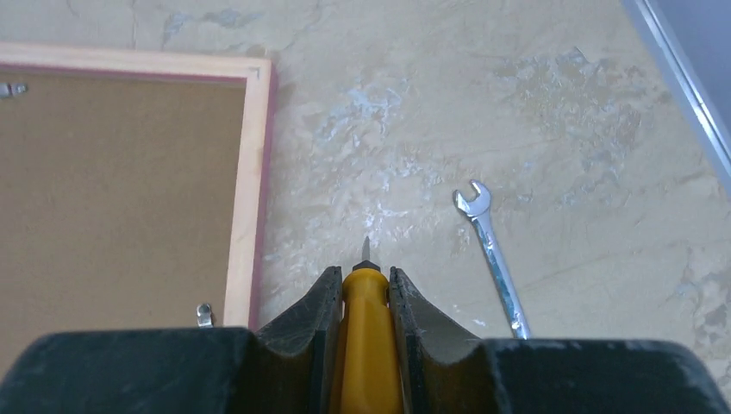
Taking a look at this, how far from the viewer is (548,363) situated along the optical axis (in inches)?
1.27

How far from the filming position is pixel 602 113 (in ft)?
0.901

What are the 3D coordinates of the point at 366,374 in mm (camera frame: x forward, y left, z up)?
(97, 1, -42)

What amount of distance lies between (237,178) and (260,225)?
0.033 metres

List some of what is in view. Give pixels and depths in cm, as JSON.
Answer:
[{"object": "steel wrench", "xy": [492, 249], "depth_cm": 25.4}, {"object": "yellow-handled screwdriver", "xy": [369, 337], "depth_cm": 10.8}]

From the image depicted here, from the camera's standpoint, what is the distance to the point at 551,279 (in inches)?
10.06

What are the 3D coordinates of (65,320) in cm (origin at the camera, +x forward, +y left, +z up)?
(23.0, 19.0, -6.7)

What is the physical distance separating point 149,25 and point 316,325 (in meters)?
0.287

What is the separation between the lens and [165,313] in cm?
23.1

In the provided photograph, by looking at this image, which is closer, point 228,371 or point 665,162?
point 228,371

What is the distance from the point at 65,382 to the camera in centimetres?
3.1

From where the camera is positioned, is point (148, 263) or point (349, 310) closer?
point (349, 310)

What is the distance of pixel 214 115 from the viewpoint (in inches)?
10.03

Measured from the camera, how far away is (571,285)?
256 millimetres

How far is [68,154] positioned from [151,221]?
3.02 inches

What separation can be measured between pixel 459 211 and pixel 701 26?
264 millimetres

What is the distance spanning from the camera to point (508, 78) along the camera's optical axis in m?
0.275

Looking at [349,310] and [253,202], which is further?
[253,202]
